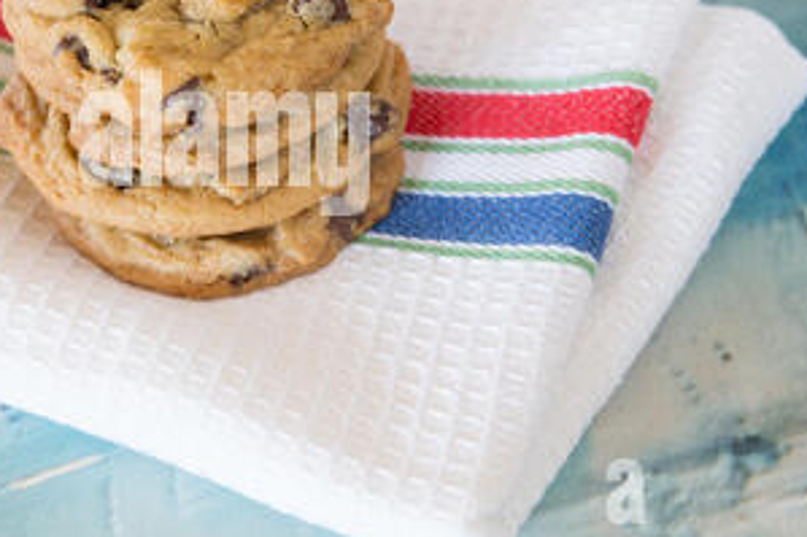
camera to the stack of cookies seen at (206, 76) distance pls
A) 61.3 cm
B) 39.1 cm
B) 39.1 cm

